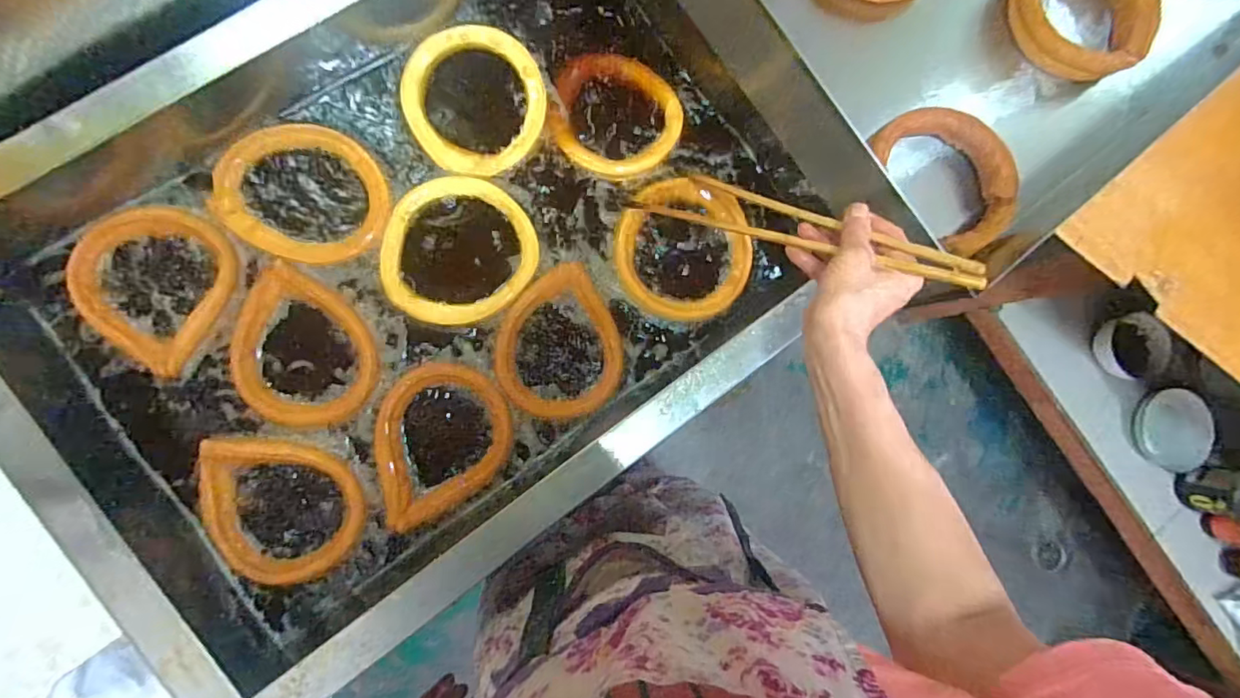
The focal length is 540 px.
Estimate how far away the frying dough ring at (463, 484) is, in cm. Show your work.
Opposite edges: (432, 363), (432, 521)
Real size ≈ 17.0 cm
Apparent size = 521 - 363 = 158 px
Depth = focal length * real size / apparent size = 540 * 17.0 / 158 = 58.1 cm
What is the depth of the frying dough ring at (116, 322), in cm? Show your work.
Opposite edges: (85, 230), (216, 325)
Real size ≈ 16.6 cm
Apparent size = sqrt((216 - 85)^2 + (325 - 230)^2) = 162 px
Depth = focal length * real size / apparent size = 540 * 16.6 / 162 = 55.3 cm
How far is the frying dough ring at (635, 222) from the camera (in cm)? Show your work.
Opposite edges: (684, 177), (685, 322)
Real size ≈ 16.9 cm
Apparent size = sqrt((685 - 684)^2 + (322 - 177)^2) = 145 px
Depth = focal length * real size / apparent size = 540 * 16.9 / 145 = 62.9 cm
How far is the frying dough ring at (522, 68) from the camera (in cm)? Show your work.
Opposite edges: (472, 24), (472, 176)
Real size ≈ 17.6 cm
Apparent size = 176 - 24 = 152 px
Depth = focal length * real size / apparent size = 540 * 17.6 / 152 = 62.5 cm
